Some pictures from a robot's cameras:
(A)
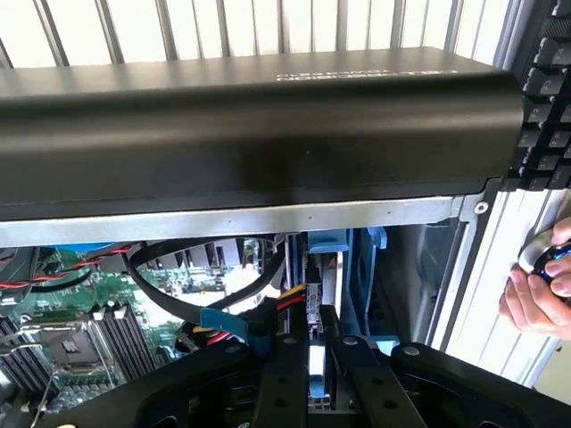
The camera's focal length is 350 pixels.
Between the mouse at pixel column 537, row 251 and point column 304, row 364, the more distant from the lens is the mouse at pixel column 537, row 251.
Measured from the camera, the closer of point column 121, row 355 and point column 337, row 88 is point column 337, row 88.
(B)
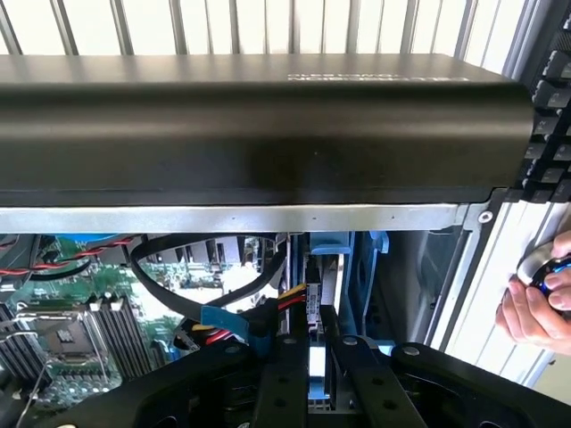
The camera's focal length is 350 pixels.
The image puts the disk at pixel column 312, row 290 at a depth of 15 cm.
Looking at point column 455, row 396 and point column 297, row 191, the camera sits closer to point column 455, row 396.
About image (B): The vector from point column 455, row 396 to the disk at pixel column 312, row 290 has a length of 7 cm.
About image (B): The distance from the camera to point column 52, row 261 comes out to 32 cm.
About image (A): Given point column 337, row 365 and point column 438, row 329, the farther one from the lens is point column 438, row 329.
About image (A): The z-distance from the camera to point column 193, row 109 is 11 cm.
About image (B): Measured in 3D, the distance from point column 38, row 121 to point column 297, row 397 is 11 cm.
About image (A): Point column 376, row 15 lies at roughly 24 cm from the camera.
